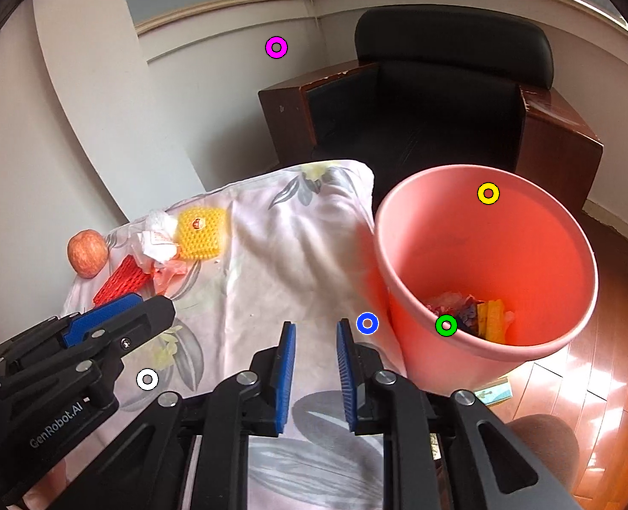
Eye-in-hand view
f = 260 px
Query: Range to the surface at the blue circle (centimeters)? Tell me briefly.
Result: 18.5 centimetres, roughly.
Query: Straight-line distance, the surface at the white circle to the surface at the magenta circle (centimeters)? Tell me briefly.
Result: Roughly 135.3 centimetres.
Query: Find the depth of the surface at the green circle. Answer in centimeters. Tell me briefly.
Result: About 14.2 centimetres from the camera.
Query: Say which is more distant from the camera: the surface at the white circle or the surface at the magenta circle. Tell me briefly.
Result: Probably the surface at the magenta circle.
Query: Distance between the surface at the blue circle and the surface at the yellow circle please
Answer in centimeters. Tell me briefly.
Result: It comes to 22.2 centimetres.
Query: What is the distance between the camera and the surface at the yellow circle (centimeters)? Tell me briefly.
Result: 25.7 centimetres from the camera.
